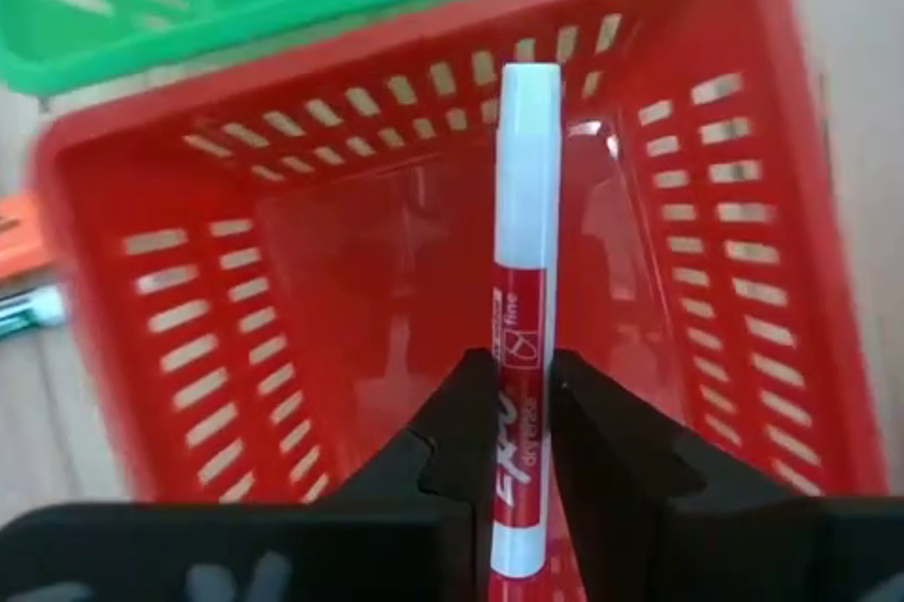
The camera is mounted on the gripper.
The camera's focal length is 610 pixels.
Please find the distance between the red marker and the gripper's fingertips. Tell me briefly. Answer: Estimated at 1.5 centimetres.
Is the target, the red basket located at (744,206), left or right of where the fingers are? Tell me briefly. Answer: From what I can see, right.
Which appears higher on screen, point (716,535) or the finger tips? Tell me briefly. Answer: The finger tips are higher in the camera image.
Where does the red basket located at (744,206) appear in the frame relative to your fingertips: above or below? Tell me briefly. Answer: The red basket located at (744,206) appears above the fingertips in the frame.
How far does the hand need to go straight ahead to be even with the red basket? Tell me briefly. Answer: 0.5 centimetres or so.
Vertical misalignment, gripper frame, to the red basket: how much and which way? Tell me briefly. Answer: About 2.9 centimetres up.
